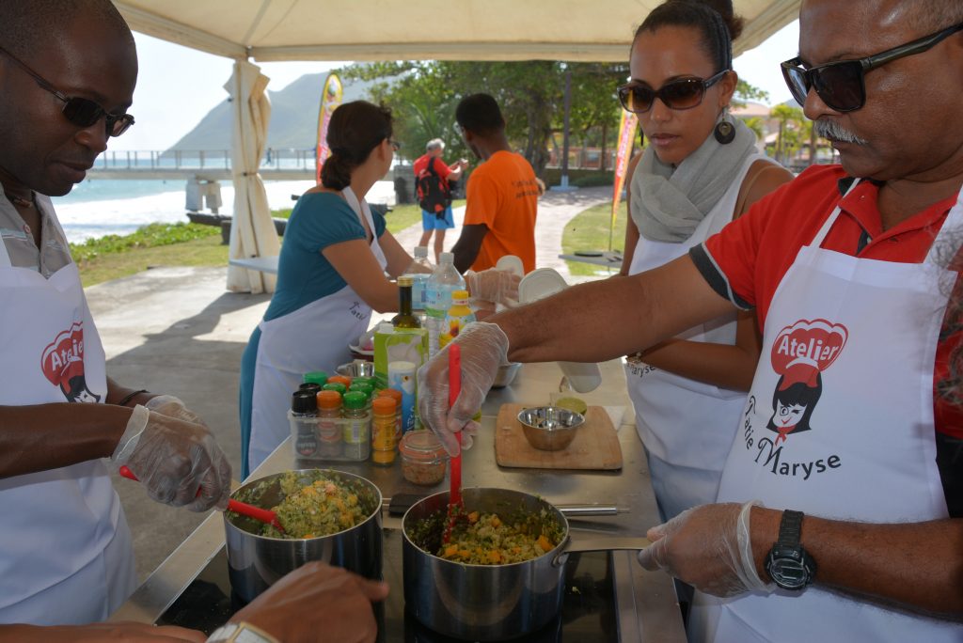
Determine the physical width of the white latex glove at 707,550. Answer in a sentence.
My estimate is 8.9 cm.
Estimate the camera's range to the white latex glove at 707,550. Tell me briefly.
Somewhere near 89.1 cm.
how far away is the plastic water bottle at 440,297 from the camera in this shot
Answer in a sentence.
I'd estimate 162.1 cm.
